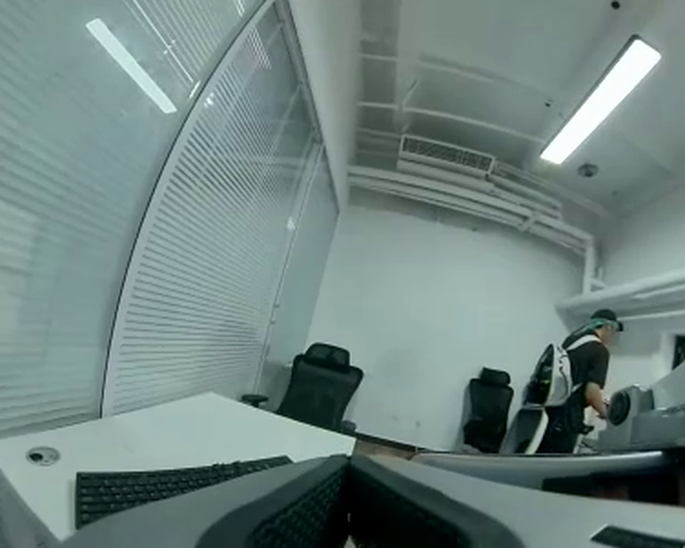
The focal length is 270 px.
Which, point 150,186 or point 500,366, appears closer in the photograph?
point 150,186

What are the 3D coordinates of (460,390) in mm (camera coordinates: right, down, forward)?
(1228, 1174, 2532)

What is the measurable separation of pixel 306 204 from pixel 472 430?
2387 mm

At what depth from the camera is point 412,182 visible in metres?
2.627

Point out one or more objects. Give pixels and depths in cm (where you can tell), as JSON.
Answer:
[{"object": "desk", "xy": [132, 432], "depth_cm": 47.3}, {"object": "keyboard", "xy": [172, 487], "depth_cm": 32.7}, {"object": "person", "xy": [571, 390]}]

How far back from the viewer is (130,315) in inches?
23.78

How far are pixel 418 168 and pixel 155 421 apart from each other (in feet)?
8.773

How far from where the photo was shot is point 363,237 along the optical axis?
9.700 feet

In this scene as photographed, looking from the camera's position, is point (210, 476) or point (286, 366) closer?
point (210, 476)

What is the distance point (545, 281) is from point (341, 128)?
2.655 m

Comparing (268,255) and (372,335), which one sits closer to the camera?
(268,255)

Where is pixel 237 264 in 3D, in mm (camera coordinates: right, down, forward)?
(-445, -47, 1138)

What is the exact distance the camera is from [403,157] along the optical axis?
8.190 feet

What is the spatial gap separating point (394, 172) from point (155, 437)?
271.3 cm

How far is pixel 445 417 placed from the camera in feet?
8.133

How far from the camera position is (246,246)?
1.189m

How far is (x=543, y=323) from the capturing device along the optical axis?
2.625 meters

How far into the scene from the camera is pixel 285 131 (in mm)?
1319
